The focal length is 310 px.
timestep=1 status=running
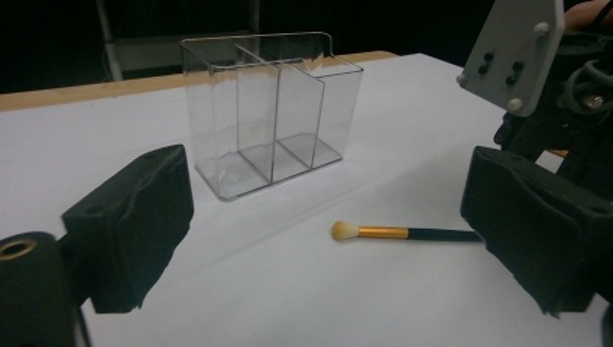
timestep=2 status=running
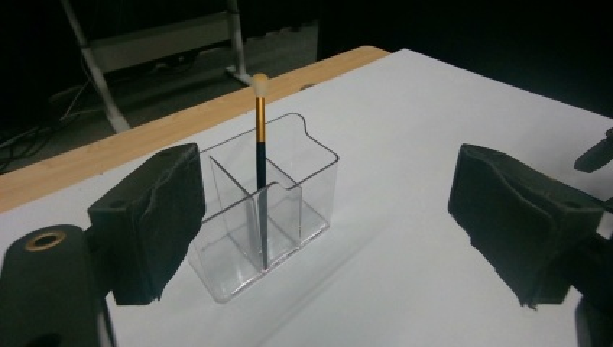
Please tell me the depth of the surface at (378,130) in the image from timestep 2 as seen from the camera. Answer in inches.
Measured from the camera, the surface at (378,130) in the image from timestep 2 is 17.2 inches away.
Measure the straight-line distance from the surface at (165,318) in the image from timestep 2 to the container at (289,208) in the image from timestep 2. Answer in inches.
The distance from the surface at (165,318) in the image from timestep 2 to the container at (289,208) in the image from timestep 2 is 5.1 inches.
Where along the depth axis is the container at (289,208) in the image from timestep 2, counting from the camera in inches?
The z-distance from the camera to the container at (289,208) in the image from timestep 2 is 9.5 inches.
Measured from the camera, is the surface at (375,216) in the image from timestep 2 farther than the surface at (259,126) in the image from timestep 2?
Yes
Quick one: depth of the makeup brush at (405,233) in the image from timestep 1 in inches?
The z-distance from the camera to the makeup brush at (405,233) in the image from timestep 1 is 8.7 inches.
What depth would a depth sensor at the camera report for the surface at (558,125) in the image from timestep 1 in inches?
Looking through the camera, the surface at (558,125) in the image from timestep 1 is about 7.6 inches away.
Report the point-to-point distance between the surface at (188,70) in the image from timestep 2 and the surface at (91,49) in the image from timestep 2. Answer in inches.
A string stretched from the surface at (188,70) in the image from timestep 2 to the surface at (91,49) in the image from timestep 2 would measure 28.4 inches.
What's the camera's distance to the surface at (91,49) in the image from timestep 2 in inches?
The surface at (91,49) in the image from timestep 2 sits 54.6 inches from the camera.
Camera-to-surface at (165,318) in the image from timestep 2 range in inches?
Seen from the camera, the surface at (165,318) in the image from timestep 2 lies at a depth of 9.5 inches.
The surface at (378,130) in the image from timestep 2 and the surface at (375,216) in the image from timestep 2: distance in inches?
Measured in 3D, the distance from the surface at (378,130) in the image from timestep 2 to the surface at (375,216) in the image from timestep 2 is 6.1 inches.
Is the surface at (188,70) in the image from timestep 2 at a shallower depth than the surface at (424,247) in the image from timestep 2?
No
